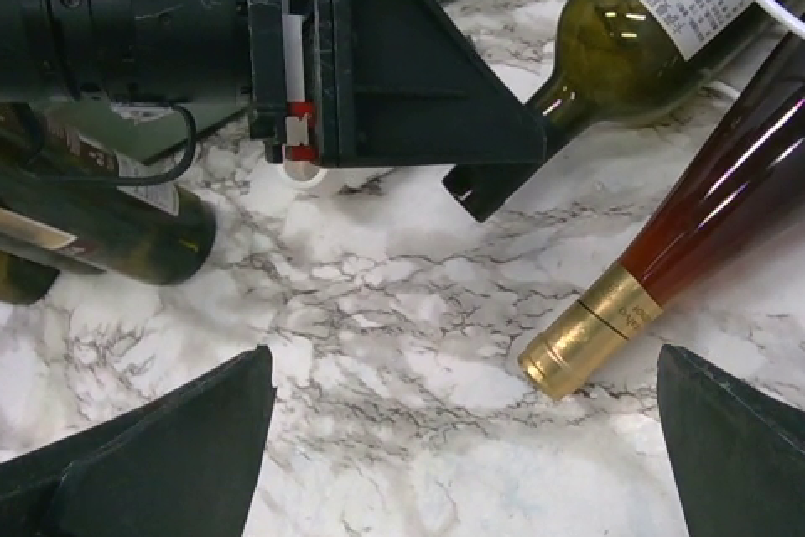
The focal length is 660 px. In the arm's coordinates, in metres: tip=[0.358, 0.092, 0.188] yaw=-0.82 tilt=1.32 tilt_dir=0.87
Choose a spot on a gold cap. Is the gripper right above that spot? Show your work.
Gold cap: at (562, 356)
Going straight down, the gripper lands at: (642, 464)
Gap right in the image ≈ -0.020 m
Gap up in the image ≈ 0.040 m
Image right, in the arm's axes = (cos(yaw), sin(yaw)) = (cos(-0.82), sin(-0.82)) = (0.682, -0.731)
Image up, in the arm's axes = (-sin(yaw), cos(yaw)) = (0.731, 0.682)
Move = gap right × image right + gap up × image up = -0.020 × (0.682, -0.731) + 0.040 × (0.731, 0.682) = (0.016, 0.042) m
Goal = tip + move = (0.358, 0.092) + (0.016, 0.042) = (0.374, 0.134) m
Length of the move = √(0.016² + 0.042²) = 0.045 m
Lined up (within 0.02 m)? 0.045 ≥ 0.02, so no
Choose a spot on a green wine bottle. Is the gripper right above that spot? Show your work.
Green wine bottle: at (141, 232)
Going straight down, the gripper lands at: (642, 464)
Gap right in the image ≈ -0.293 m
Gap up in the image ≈ 0.159 m
Image right, in the arm's axes = (cos(yaw), sin(yaw)) = (cos(-0.82), sin(-0.82)) = (0.682, -0.731)
Image up, in the arm's axes = (-sin(yaw), cos(yaw)) = (0.731, 0.682)
Move = gap right × image right + gap up × image up = -0.293 × (0.682, -0.731) + 0.159 × (0.731, 0.682) = (-0.084, 0.323) m
Goal = tip + move = (0.358, 0.092) + (-0.084, 0.323) = (0.274, 0.415) m
Length of the move = √((-0.084)² + 0.323²) = 0.334 m
Lined up (within 0.02 m)? 0.334 ≥ 0.02, so no
